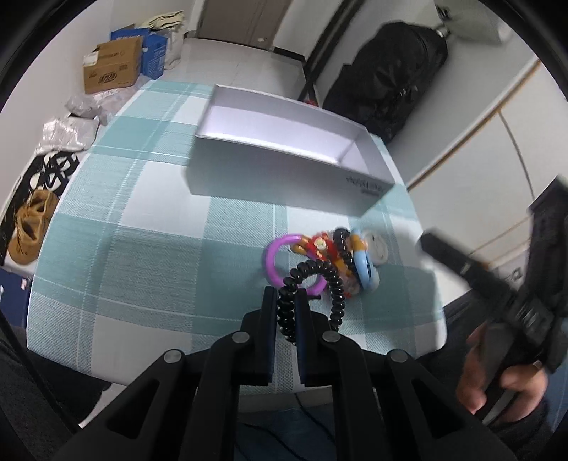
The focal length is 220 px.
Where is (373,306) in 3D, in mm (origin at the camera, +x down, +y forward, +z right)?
(61, 189, 85)

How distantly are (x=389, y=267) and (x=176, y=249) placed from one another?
0.209 metres

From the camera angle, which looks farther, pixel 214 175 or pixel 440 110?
pixel 440 110

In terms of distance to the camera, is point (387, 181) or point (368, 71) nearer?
point (387, 181)

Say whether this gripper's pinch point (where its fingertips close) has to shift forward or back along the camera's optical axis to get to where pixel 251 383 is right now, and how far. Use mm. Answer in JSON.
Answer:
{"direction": "back", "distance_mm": 71}

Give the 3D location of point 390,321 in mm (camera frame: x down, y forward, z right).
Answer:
(78, 188, 105)

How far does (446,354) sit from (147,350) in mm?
307

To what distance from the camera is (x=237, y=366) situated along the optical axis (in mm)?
61

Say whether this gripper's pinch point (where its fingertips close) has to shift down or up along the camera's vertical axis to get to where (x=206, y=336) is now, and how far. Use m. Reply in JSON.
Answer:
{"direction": "down", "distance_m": 0.028}

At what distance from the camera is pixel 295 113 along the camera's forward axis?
209mm

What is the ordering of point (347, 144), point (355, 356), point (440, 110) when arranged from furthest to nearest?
point (440, 110), point (347, 144), point (355, 356)

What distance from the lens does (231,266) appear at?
0.524 ft

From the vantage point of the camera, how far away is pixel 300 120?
0.712 ft

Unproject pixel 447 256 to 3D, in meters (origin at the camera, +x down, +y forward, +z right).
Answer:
(0.009, 0.105, 0.099)

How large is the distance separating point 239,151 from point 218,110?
99mm

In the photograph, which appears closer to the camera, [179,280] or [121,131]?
[179,280]

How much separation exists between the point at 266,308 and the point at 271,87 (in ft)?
4.973

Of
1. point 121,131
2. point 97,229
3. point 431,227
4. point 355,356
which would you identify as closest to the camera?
point 355,356

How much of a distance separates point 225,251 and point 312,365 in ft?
0.388

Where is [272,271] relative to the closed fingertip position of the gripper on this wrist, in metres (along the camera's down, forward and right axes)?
(-0.013, 0.031, -0.008)

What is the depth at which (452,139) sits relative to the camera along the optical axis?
330 mm

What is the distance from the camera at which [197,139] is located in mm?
126

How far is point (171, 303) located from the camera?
0.130m

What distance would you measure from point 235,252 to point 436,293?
257mm

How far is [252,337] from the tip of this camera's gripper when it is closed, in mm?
59

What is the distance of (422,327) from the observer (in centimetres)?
20.0

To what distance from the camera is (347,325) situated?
170mm
